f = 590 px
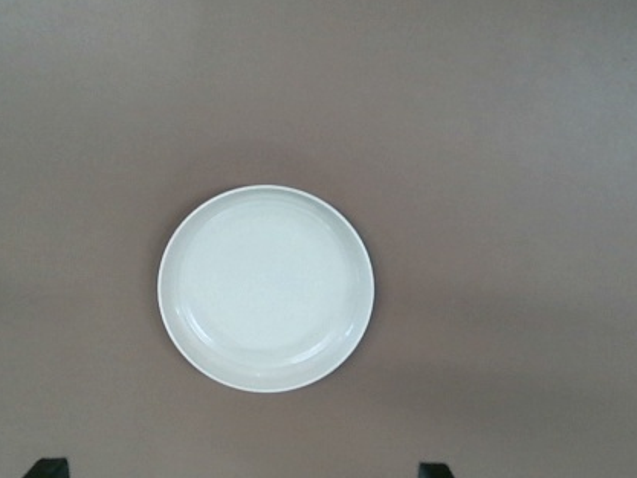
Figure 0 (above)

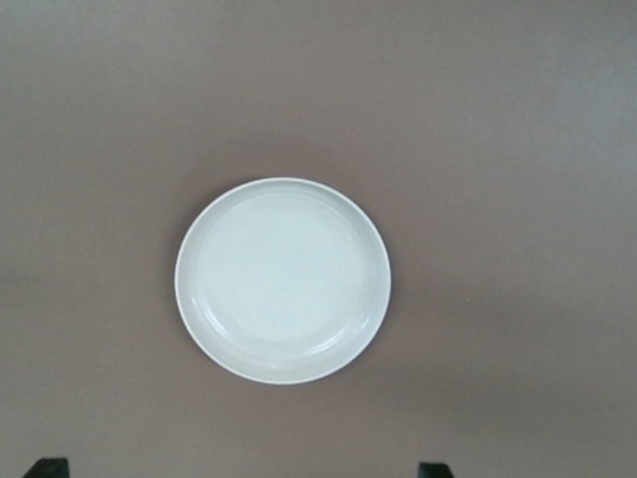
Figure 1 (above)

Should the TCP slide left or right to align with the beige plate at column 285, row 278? right
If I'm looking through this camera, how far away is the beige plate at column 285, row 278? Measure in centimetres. 56.3 centimeters
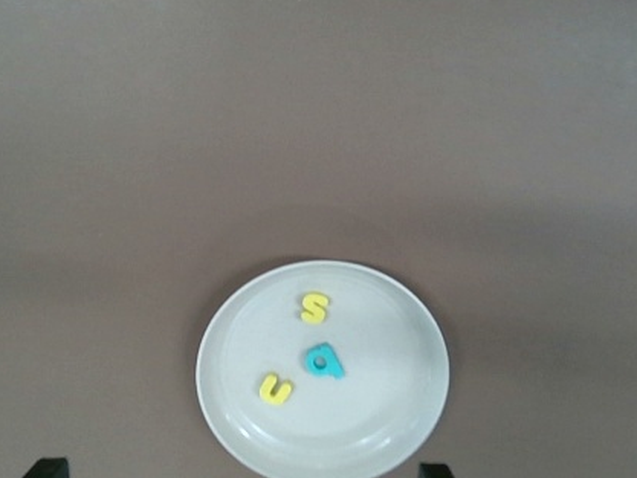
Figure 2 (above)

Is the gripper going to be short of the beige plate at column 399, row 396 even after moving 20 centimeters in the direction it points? yes
